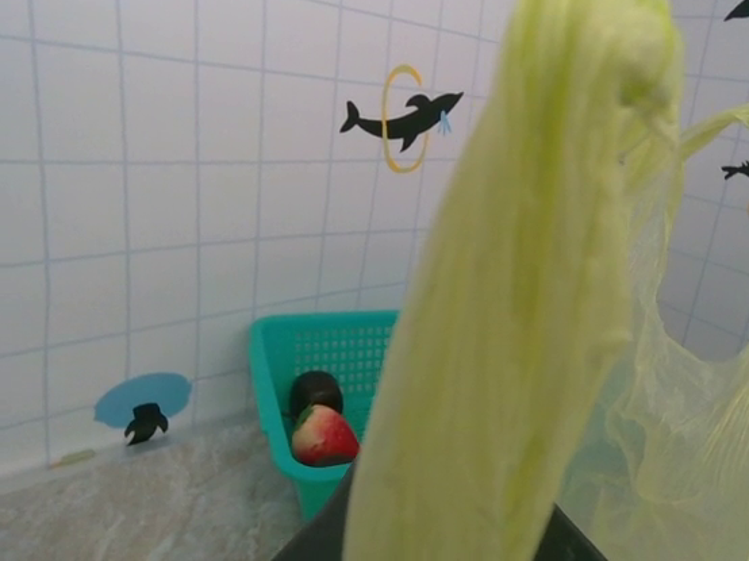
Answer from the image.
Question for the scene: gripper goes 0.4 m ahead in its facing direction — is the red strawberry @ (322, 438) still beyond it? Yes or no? No.
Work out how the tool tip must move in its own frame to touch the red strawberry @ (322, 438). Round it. Left by 4 in, down by 13 in and forward by 11 in.
